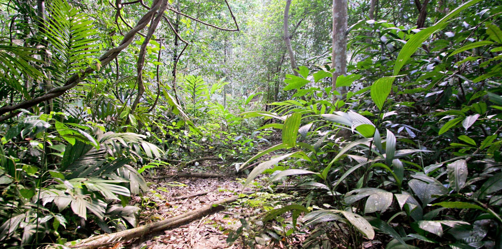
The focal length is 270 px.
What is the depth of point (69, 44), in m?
3.06
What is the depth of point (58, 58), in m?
3.02
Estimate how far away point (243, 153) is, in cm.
518.9
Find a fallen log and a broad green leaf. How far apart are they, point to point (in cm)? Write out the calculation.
Fallen log: pixel (190, 175), depth: about 470.8 cm
Broad green leaf: pixel (268, 165), depth: about 182.2 cm
Offset across the image: about 134.0 cm
Depth offset = 470.8 - 182.2 = 288.6 cm
Distance = sqrt(offset across the image^2 + depth offset^2) = sqrt(134.0^2 + 288.6^2) = 318.2 cm
